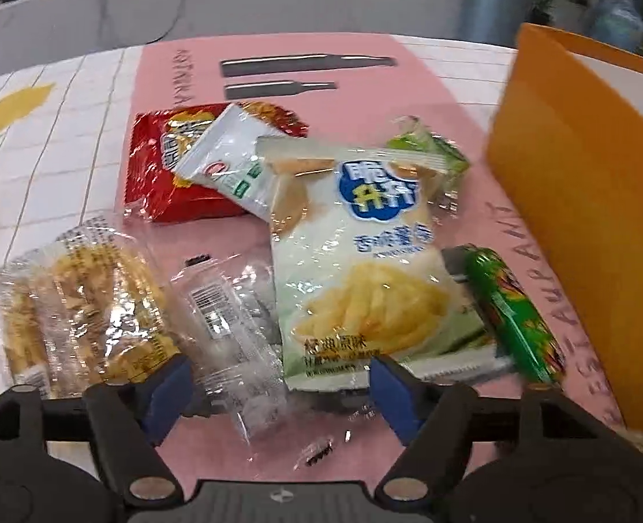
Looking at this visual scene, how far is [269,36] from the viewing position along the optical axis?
0.421 m

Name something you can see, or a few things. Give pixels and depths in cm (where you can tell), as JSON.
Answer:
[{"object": "clear wrapper", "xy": [232, 331]}, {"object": "red bag", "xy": [164, 175], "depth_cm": 22.3}, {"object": "pale chip bag", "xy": [365, 267], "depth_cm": 17.7}]

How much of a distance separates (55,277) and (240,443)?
0.366 ft

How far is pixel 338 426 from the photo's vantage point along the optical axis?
0.556 ft

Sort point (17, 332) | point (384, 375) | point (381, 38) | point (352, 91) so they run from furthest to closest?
point (381, 38) → point (352, 91) → point (17, 332) → point (384, 375)

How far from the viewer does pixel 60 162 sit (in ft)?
0.866

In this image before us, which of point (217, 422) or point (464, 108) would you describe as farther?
point (464, 108)

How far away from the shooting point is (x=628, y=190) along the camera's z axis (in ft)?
0.556

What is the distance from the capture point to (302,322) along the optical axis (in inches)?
6.59

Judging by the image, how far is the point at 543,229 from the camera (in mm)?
243

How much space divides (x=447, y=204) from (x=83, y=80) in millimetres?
348

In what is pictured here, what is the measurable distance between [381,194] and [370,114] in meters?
0.165

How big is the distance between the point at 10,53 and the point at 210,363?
1532 mm

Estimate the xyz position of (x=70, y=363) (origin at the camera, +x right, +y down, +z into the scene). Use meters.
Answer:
(-0.097, 0.041, 0.145)

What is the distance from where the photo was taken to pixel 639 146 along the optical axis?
157 mm

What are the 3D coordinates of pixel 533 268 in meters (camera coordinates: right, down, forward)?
(0.128, 0.004, 0.238)

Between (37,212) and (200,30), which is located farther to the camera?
(200,30)

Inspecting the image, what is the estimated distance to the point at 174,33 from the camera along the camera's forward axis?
1.216 meters
